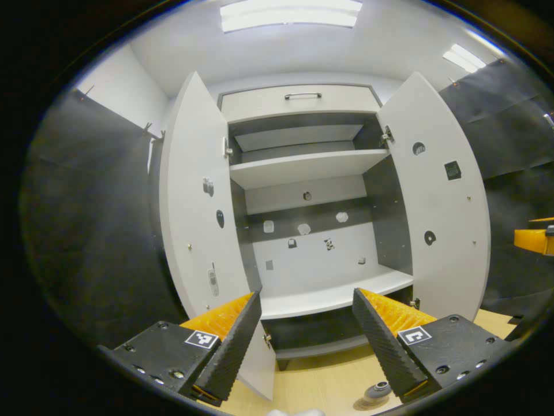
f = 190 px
**What's the 3D distance the spot at <358, 77> to the spot at <439, 127>? Measure in centimeters.**
161.2

**Give a pixel on the open cabinet, and its distance along the optical axis in centimeters. Don't guess: give unknown if it isn't shown.**
<308, 231>, 67.5 cm

**Estimate the true distance between the spot at <334, 283> and the spot at <431, 190>. Measure in centimeters.**
44.7

